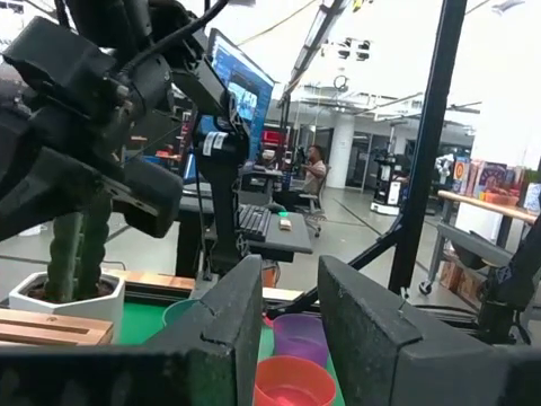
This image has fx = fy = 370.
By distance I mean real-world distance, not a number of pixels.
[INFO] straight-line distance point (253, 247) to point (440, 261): 309.8 centimetres
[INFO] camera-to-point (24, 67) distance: 20.7 centimetres
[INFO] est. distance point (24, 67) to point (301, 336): 65.2 centimetres
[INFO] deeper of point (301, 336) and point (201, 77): Point (301, 336)
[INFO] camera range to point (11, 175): 23.2 centimetres
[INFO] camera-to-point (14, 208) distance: 22.2 centimetres
